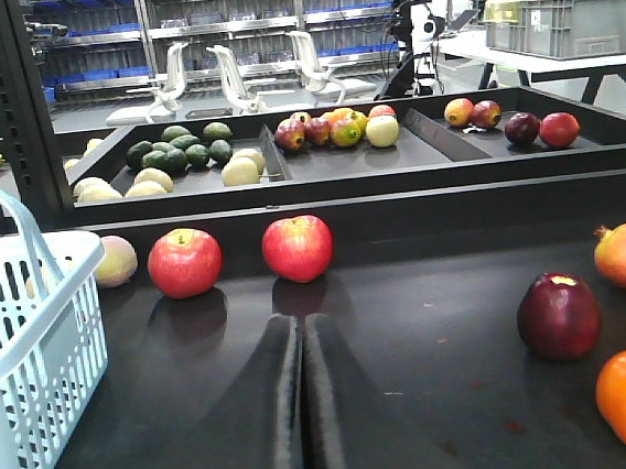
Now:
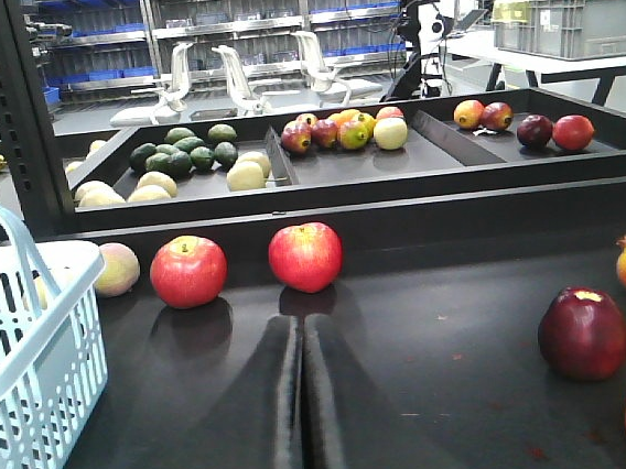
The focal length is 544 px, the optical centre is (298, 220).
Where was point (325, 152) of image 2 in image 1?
[318, 149]
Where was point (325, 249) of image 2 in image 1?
[316, 240]
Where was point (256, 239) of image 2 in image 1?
[250, 231]
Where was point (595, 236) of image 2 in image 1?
[577, 228]
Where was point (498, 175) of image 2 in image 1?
[485, 170]
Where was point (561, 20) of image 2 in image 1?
[551, 20]
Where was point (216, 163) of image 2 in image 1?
[211, 160]
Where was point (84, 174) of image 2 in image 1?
[82, 171]
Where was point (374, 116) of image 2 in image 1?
[366, 114]
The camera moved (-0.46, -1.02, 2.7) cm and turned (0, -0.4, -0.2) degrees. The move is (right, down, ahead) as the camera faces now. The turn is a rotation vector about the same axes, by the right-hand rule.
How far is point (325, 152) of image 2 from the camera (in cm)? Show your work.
Match in image 1: (318, 149)
Lens distortion: small
Without the rotation = (318, 149) rotated by (0, 0.4, 0.2) degrees = (322, 149)
Disparity in x = 322 - 325 = -3 px, too small to triangulate
Depth ≈ 140.3 cm
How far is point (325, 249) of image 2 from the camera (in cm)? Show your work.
Match in image 1: (316, 240)
Lens distortion: small
Without the rotation = (316, 240) rotated by (0, 0.4, 0.2) degrees = (320, 240)
Disparity in y = 240 - 249 = -9 px, too small to triangulate
Depth ≈ 70.6 cm
